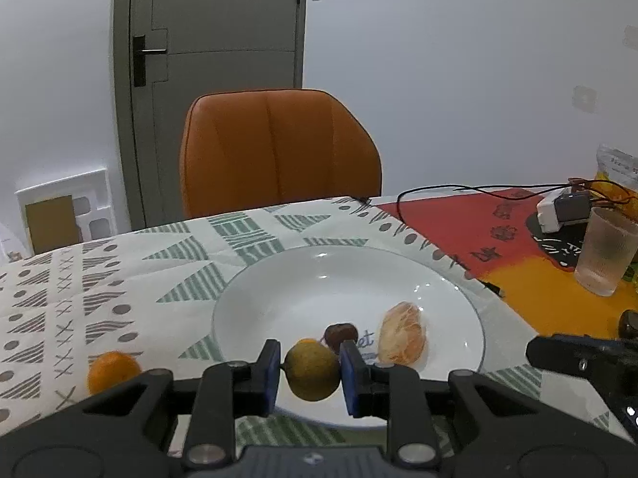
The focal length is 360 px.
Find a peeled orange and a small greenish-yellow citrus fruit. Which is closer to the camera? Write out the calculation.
Peeled orange: at (401, 332), depth ≈ 26.9 cm
Small greenish-yellow citrus fruit: at (312, 369), depth ≈ 12.6 cm
Depths: 12.6 < 26.9
Closer: small greenish-yellow citrus fruit
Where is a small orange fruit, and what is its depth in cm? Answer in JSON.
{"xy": [112, 371], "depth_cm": 20.4}
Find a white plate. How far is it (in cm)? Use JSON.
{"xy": [267, 289], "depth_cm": 30.7}
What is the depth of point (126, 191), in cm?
144.8
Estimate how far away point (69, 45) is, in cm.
101.5
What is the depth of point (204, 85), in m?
1.401
